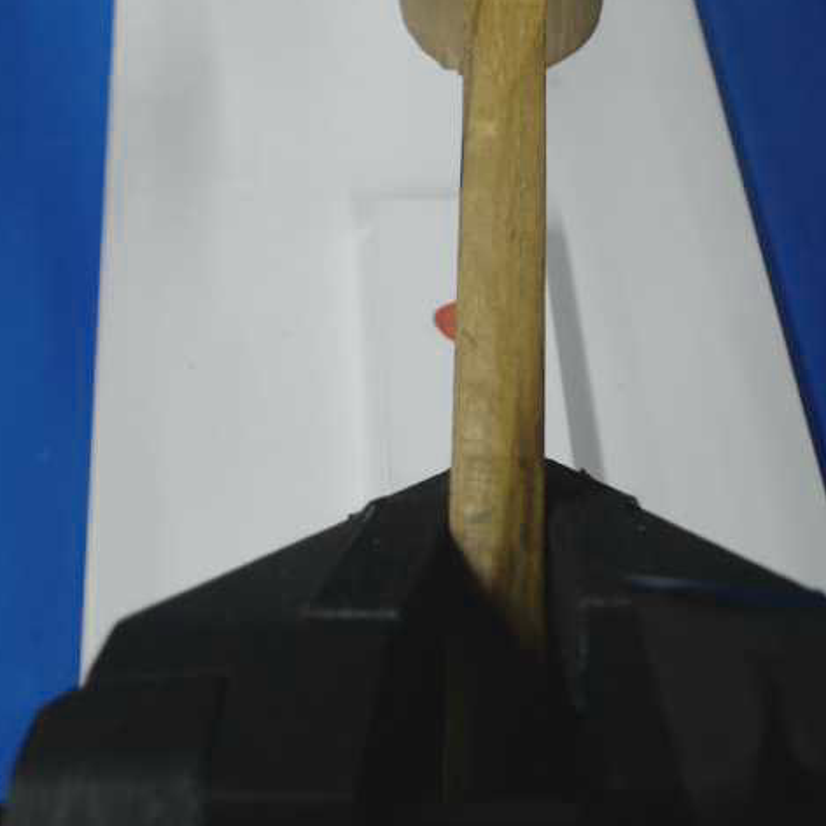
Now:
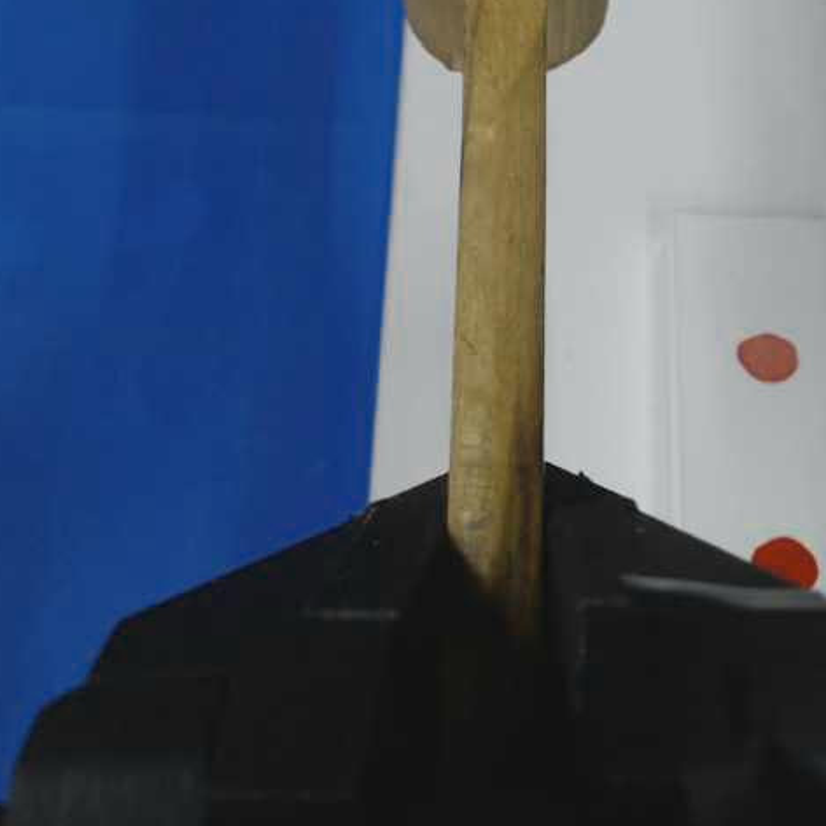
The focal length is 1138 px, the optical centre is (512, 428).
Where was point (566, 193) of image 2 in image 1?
[276, 188]
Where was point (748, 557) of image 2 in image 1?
hidden
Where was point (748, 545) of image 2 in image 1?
hidden
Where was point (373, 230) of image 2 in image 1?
[87, 232]
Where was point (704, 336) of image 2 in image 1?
[406, 308]
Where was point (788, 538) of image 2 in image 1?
hidden
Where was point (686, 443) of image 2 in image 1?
[393, 405]
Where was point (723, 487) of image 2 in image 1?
[428, 442]
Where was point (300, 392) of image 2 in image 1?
[17, 390]
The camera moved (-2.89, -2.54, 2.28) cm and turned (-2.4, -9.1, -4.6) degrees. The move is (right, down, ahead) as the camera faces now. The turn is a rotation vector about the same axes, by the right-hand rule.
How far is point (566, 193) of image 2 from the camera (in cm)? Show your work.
Match in image 1: (276, 188)
Lens distortion: small
Without the rotation = (276, 188) rotated by (2.4, 9.1, 4.6) degrees = (480, 132)
Parallax in x = 480 - 566 = -86 px
Pixels from centre = 480 - 512 = -32 px
Depth = (focal length * move right - pixels from centre * move ahead) / parallax = (1138 * (-2.89) - (-32) * 2.28) / (-86) = (-3288.82 - (-72.96)) / (-86) = -3215.86 / (-86) = 37.4 cm
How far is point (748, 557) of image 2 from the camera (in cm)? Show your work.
Match in image 1: hidden, so can't triangulate
Estimated depth: about 30.0 cm
